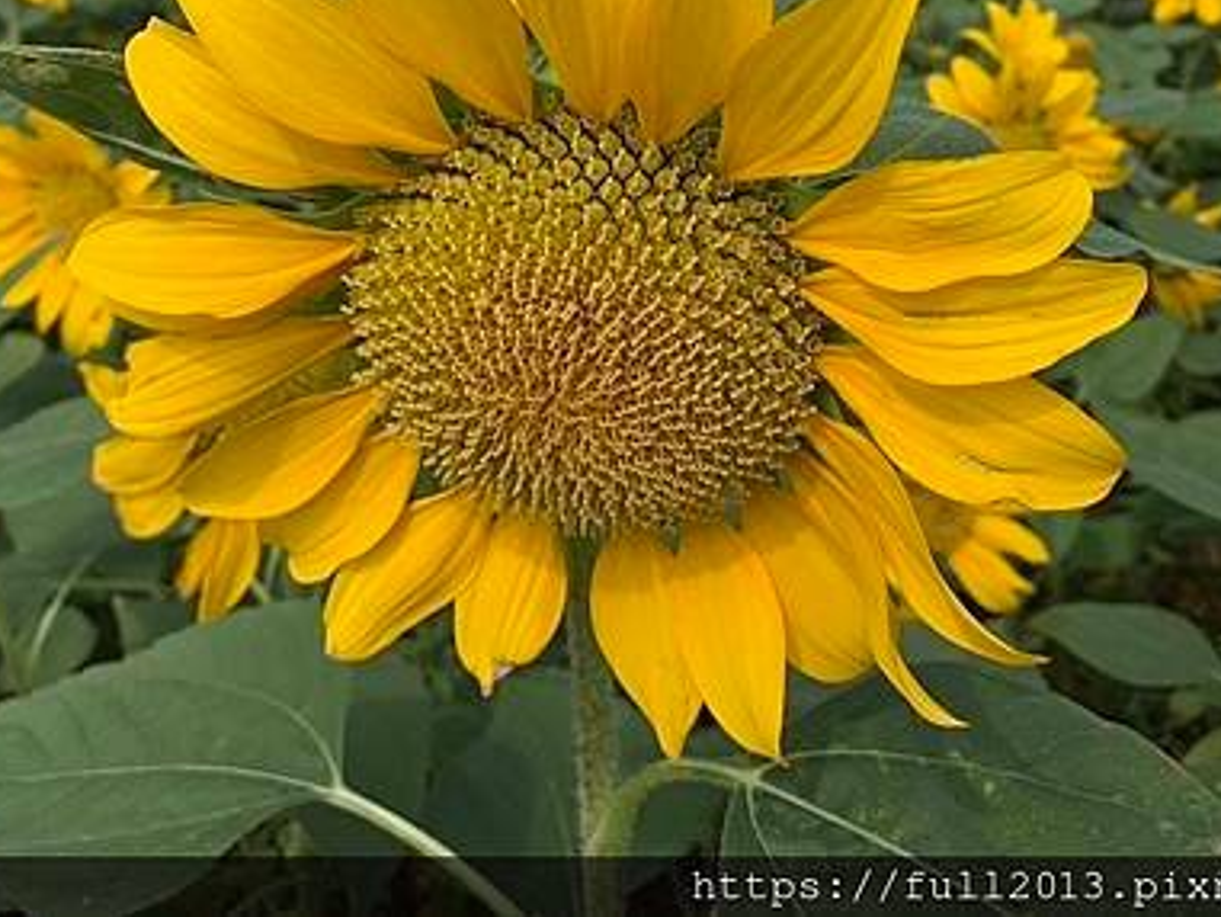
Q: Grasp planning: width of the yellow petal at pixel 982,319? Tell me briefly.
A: Something like 1.9 cm.
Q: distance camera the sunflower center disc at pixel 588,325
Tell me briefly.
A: About 51.3 cm from the camera.
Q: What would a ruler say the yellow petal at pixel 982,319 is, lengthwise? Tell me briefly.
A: It measures roughly 5.9 cm.
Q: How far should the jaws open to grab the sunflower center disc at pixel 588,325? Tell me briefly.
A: About 9.2 cm across.
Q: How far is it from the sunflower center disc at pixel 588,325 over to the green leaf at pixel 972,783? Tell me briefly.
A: 12.4 cm or so.
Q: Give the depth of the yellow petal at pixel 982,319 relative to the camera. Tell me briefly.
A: Somewhere near 49.4 cm.
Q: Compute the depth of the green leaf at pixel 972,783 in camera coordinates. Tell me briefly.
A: Somewhere near 53.5 cm.
